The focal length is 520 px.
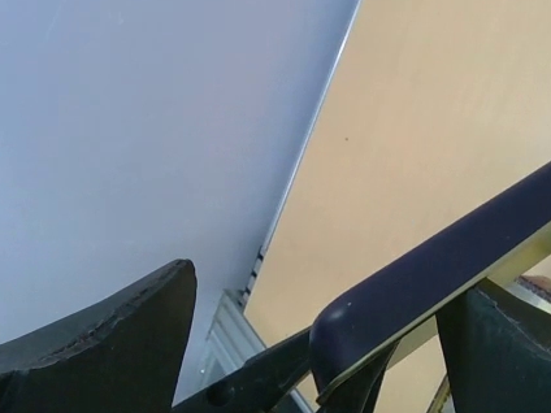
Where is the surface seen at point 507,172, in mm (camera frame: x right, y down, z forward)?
(201, -30, 427)

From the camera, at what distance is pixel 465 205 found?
1.505 ft

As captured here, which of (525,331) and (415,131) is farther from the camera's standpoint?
(415,131)

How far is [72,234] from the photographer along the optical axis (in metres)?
0.657

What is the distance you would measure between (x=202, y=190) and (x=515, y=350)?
64.2cm

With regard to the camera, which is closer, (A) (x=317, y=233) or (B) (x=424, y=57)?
(B) (x=424, y=57)

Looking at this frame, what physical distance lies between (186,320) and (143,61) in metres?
0.513

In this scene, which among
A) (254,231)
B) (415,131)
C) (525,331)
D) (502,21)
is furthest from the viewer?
(254,231)

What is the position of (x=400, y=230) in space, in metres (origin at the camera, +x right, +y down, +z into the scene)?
(0.130, 0.025, 0.522)

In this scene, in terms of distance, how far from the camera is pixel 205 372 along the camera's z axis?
2.729ft

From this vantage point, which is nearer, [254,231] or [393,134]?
[393,134]

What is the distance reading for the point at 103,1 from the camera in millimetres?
554

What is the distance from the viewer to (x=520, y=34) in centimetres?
43.2

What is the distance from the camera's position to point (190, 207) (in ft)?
2.332

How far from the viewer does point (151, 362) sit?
0.114 meters

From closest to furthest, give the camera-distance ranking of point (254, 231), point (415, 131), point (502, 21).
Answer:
point (502, 21), point (415, 131), point (254, 231)

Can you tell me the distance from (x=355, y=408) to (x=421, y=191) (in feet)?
1.184

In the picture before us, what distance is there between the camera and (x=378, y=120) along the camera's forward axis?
0.572 metres

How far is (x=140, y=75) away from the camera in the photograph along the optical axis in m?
0.604

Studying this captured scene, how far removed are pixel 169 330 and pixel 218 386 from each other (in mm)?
62

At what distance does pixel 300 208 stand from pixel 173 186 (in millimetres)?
168

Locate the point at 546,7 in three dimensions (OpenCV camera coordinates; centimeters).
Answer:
(23.2, -17.2, 41.5)

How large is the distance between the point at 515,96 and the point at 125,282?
54.3 cm
